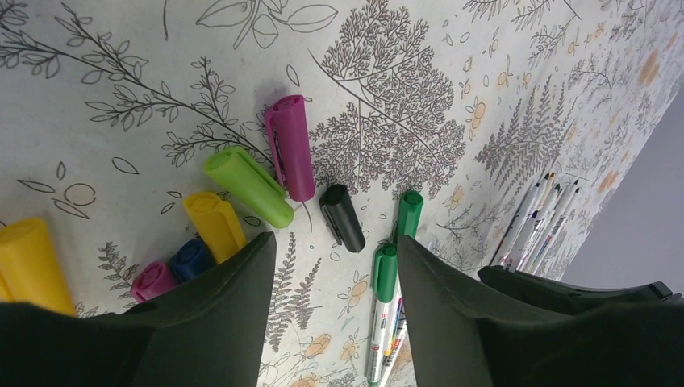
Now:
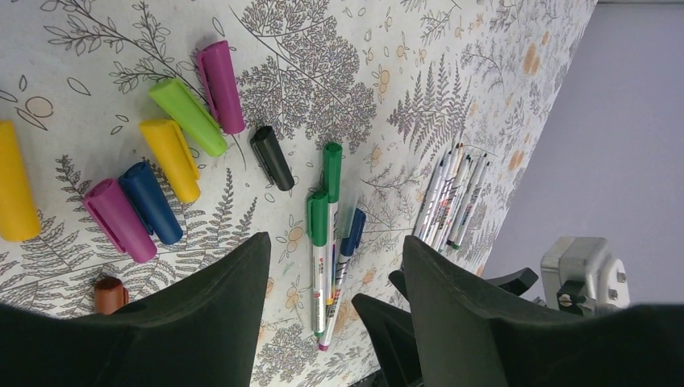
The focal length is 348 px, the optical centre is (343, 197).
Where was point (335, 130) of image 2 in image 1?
[416, 176]
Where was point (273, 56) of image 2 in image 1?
[354, 102]
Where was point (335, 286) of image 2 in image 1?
[396, 336]
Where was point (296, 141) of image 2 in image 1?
[371, 194]
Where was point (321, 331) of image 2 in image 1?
[375, 381]
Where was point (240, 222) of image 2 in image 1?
[301, 285]
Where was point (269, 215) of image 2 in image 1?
[332, 274]
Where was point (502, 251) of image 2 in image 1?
[575, 278]
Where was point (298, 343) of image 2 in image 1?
out of view
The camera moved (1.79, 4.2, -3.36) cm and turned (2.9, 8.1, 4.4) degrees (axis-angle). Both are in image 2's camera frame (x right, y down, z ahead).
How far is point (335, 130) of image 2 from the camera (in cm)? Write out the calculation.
Same point in image 1: (416, 176)
Lens distortion: small
With the camera's turn undone = (416, 176) rotated by (-2.9, -8.1, -4.4) degrees = (365, 190)
Disparity in y = 190 − 130 = 60 px
Pixels from centre = 190 − 197 = -7 px
Depth = (focal length × move down − pixels from centre × move ahead) / disparity = (348 × 4.2 − (-7) × (-3.36)) / 60 = (1461.6 − 23.52) / 60 = 1438.08 / 60 = 24.0 cm
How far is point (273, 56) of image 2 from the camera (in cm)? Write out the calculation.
Same point in image 1: (354, 102)
Lens distortion: small
With the camera's turn undone = (354, 102) rotated by (-2.9, -8.1, -4.4) degrees = (298, 121)
Disparity in y = 121 − 56 = 65 px
Pixels from centre = 121 − 197 = -76 px
Depth = (focal length × move down − pixels from centre × move ahead) / disparity = (348 × 4.2 − (-76) × (-3.36)) / 65 = (1461.6 − 255.36) / 65 = 1206.24 / 65 = 18.6 cm
